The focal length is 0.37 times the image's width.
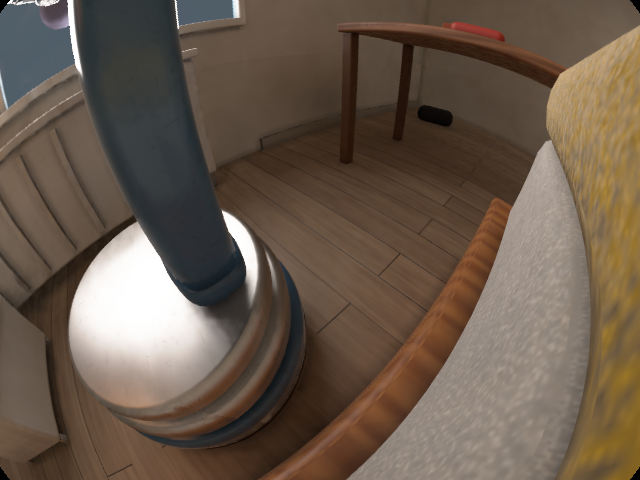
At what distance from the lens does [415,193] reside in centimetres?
109.2

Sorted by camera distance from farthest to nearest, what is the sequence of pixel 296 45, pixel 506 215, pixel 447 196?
pixel 296 45, pixel 447 196, pixel 506 215

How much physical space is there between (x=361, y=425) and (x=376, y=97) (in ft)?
8.112

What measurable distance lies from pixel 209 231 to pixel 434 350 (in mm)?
354

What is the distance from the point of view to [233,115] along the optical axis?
1202 millimetres

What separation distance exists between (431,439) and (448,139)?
2171mm

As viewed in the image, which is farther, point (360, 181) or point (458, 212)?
point (360, 181)

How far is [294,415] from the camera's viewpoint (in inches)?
17.98

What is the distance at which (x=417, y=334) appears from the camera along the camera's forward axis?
31.8cm

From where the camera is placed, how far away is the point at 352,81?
0.953 m

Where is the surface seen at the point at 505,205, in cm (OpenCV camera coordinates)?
(54.7, -10.2, 54.3)

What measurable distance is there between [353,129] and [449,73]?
2146 millimetres

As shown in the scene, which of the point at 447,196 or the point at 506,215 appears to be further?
the point at 447,196

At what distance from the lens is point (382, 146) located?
149.9 cm

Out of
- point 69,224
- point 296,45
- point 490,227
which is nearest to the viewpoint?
point 490,227

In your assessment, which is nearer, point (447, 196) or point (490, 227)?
point (490, 227)

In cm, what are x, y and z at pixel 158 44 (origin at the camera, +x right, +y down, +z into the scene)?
(-14.5, -17.5, 12.4)

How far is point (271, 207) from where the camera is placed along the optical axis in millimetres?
1015

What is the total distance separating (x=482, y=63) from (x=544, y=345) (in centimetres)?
308.7

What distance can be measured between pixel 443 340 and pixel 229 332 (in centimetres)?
32.0

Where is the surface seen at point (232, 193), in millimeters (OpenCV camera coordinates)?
(-435, -231, 1106)

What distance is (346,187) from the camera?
44.10 inches

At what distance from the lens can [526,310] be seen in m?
0.105
